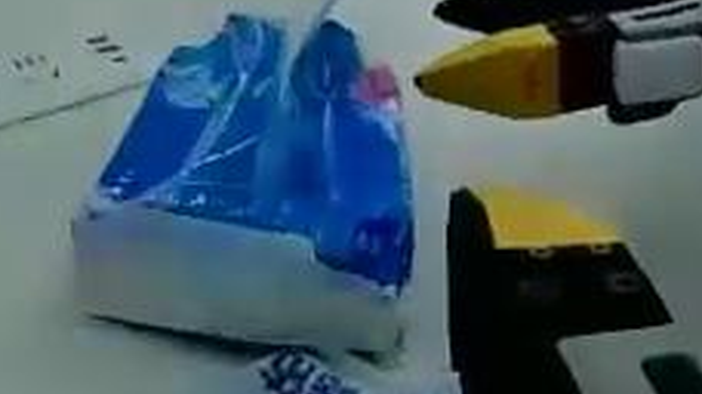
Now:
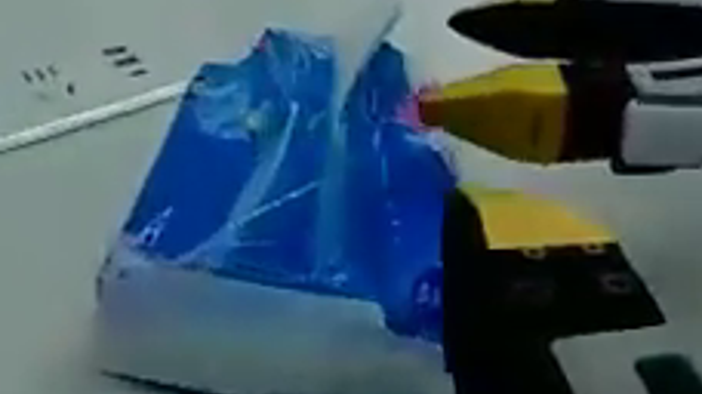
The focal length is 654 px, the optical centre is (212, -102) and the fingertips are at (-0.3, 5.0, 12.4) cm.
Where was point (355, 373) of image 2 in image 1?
[302, 314]
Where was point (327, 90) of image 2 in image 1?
[275, 62]
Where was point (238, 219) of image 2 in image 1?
[190, 165]
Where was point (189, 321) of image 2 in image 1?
[153, 262]
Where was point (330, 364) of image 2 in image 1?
[279, 305]
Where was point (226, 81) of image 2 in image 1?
[193, 61]
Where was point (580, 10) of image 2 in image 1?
out of view
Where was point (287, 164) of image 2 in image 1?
[234, 121]
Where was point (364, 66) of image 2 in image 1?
[309, 41]
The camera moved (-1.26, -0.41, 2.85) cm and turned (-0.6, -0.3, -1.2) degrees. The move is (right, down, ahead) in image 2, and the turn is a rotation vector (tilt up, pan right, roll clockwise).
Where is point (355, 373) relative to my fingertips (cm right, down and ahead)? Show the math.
Same point in image 1: (302, 314)
Lens distortion: too large to triangulate
Depth by eye ≈ 13.0 cm
Right of the camera ≈ 3.6 cm
Down from the camera ≈ 12.0 cm
Offset = (right, down, depth) − fingertips = (3.6, 12.0, 13.0) − (-0.3, 5.0, 12.4) = (3.9, 7.0, 0.6) cm
Is that point where the fingertips would close? no
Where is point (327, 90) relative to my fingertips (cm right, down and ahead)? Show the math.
Same point in image 1: (275, 62)
Lens distortion: small
Without the rotation = (275, 62) rotated by (0.6, 0.3, 1.2) degrees = (275, 56)
Disparity in x = 275 − 327 = -52 px
Pixels from centre = 275 − 212 = 63 px
Depth = (focal length × move right − pixels from centre × move ahead) / disparity = (654 × (-1.26) − 63 × 2.85) / (-52) = (-824.04 − 179.55) / (-52) = -1003.59 / (-52) = 19.3 cm
Right of the camera ≈ 3.5 cm
Down from the camera ≈ 5.9 cm
Offset = (right, down, depth) − fingertips = (3.5, 5.9, 19.3) − (-0.3, 5.0, 12.4) = (3.8, 0.9, 6.9) cm
Is that point where the fingertips would close? no
